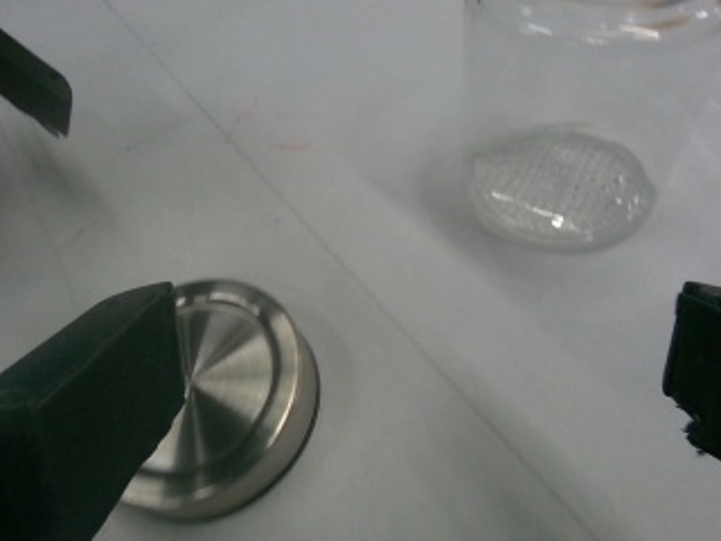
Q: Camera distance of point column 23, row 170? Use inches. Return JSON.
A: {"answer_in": 9.8}
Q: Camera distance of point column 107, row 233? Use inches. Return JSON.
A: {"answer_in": 8.5}
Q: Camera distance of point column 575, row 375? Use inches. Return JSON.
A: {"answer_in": 5.9}
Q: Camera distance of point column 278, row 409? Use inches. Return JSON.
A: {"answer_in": 5.5}
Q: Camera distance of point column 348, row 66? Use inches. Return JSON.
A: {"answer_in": 10.3}
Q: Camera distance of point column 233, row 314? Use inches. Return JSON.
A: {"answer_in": 6.3}
